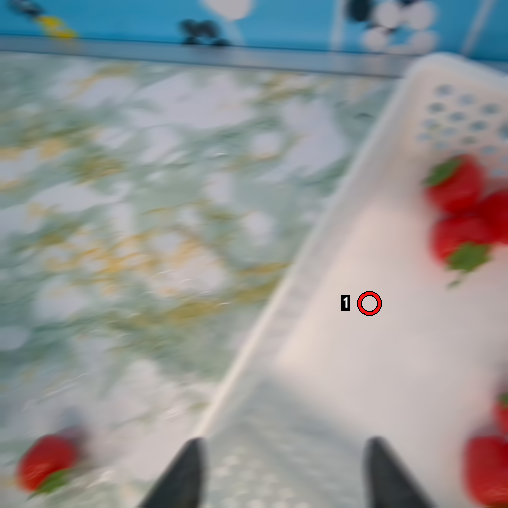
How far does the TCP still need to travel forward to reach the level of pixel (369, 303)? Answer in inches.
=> ~6.3 in
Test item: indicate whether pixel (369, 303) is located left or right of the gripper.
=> right
